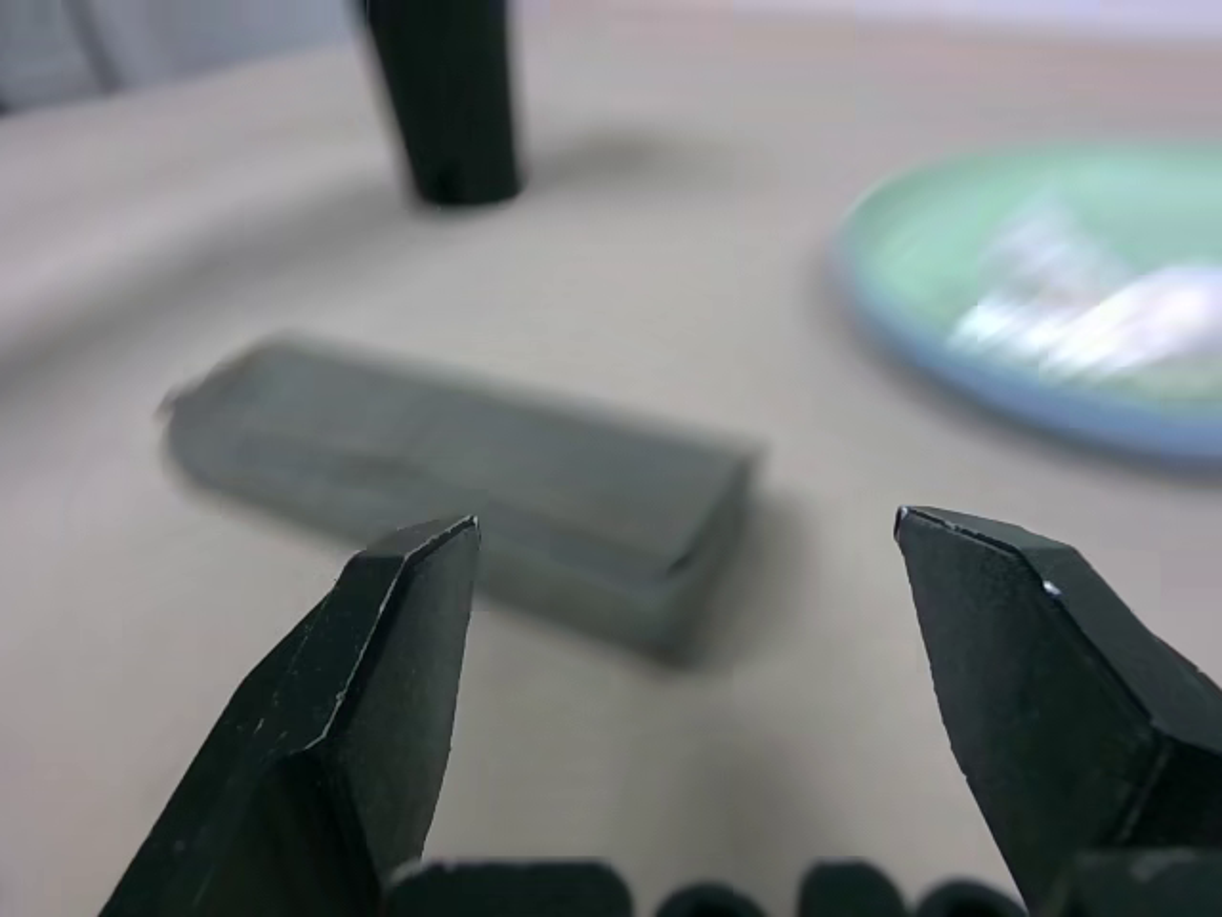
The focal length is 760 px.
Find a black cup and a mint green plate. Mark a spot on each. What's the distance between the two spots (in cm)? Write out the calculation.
Black cup: at (443, 98), depth ≈ 33.6 cm
Mint green plate: at (936, 234), depth ≈ 27.6 cm
Offset in the image plane ≈ 21.0 cm
Depth offset = 33.6 - 27.6 = 6.0 cm
Straight-line distance = sqrt(offset in the image plane^2 + depth offset^2) = sqrt(21.0^2 + 6.0^2) = 21.8 cm
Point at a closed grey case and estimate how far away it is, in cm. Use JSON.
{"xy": [461, 488], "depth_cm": 16.4}
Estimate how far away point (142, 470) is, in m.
0.227
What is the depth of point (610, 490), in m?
0.160
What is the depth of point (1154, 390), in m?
0.202
